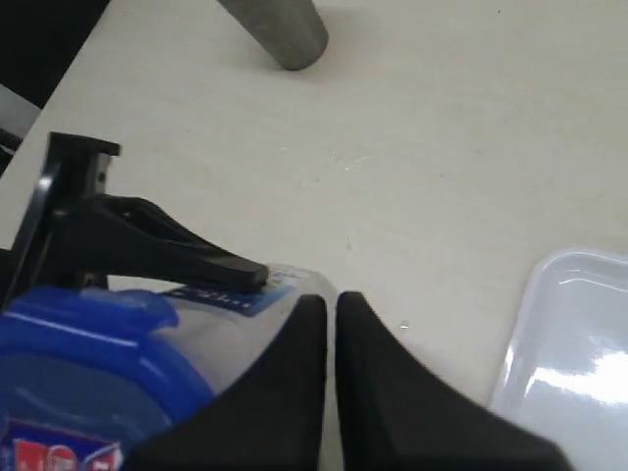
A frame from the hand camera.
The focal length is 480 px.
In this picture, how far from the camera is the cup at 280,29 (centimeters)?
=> 46.7 centimeters
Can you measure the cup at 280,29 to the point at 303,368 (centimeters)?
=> 43.8 centimeters
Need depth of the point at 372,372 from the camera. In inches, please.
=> 3.1 inches
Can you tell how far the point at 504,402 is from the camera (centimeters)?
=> 32.1 centimeters
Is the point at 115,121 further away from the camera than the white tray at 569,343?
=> yes
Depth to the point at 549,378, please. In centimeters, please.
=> 31.7 centimeters
